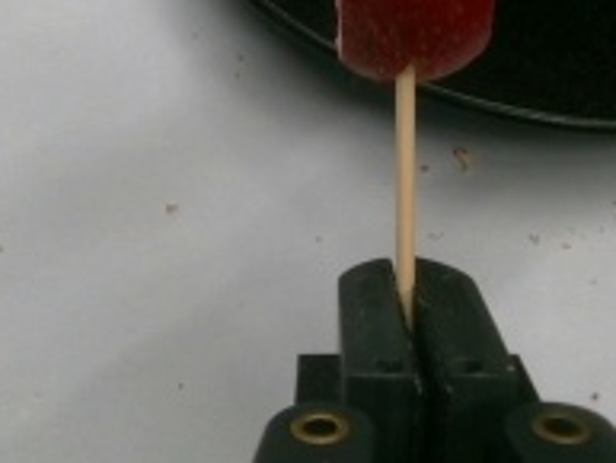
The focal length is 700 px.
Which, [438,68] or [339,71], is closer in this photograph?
[438,68]

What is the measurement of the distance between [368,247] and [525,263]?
0.118 ft

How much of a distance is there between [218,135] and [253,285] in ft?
0.140

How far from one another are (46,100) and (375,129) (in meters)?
0.082

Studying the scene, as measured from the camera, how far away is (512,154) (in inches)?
6.83

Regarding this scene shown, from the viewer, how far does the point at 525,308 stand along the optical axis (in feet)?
0.490

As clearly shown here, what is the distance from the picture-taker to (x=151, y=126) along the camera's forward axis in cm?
17.2

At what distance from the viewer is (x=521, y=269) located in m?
0.155

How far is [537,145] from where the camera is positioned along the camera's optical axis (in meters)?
0.176

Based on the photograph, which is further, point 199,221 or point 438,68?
point 199,221

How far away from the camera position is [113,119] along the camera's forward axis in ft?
0.567

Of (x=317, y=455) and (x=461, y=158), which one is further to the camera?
(x=461, y=158)

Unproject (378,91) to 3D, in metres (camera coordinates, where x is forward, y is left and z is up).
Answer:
(0.183, -0.019, 0.036)

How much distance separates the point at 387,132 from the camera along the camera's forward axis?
0.575 feet

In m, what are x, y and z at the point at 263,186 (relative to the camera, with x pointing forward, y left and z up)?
(0.164, 0.010, 0.010)

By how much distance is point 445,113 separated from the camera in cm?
18.0

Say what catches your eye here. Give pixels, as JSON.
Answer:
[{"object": "thin wooden stick", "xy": [403, 183]}]

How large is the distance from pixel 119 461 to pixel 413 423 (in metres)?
0.072
